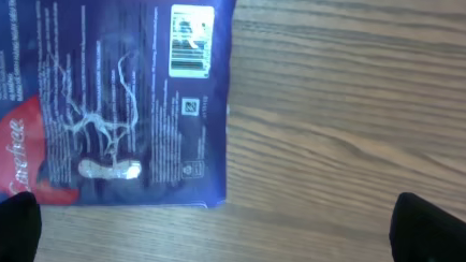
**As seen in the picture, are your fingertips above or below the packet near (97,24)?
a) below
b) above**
a

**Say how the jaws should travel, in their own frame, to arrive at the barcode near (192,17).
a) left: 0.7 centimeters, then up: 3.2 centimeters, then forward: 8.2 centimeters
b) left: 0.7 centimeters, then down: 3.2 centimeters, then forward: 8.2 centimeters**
a

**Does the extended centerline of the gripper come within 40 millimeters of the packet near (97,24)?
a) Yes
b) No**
b

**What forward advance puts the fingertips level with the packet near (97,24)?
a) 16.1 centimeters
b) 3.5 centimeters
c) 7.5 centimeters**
c

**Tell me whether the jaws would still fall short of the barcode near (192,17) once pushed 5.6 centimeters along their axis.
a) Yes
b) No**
a

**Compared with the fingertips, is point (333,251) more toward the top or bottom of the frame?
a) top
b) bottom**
b

